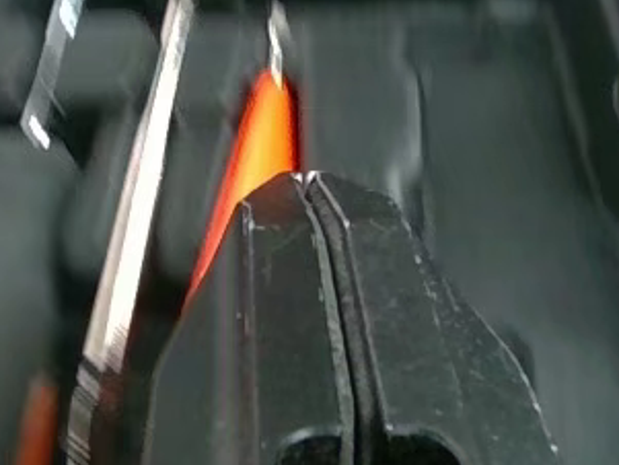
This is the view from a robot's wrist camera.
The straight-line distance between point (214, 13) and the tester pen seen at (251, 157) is 0.044 m.
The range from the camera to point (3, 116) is 0.141 m.
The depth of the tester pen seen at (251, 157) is 0.132 m.
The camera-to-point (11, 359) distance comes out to 0.115 m.
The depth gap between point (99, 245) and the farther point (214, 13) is 0.033 m.
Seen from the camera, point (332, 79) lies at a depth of 0.139 m.
